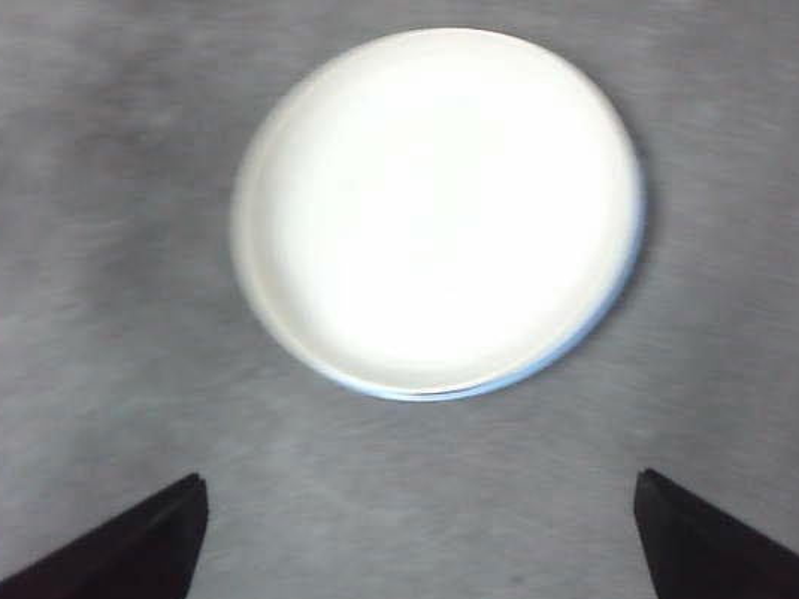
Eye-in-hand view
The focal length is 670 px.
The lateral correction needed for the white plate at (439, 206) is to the right.
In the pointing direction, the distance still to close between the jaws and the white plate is 10.8 inches.
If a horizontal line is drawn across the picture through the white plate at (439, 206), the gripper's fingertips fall below it.
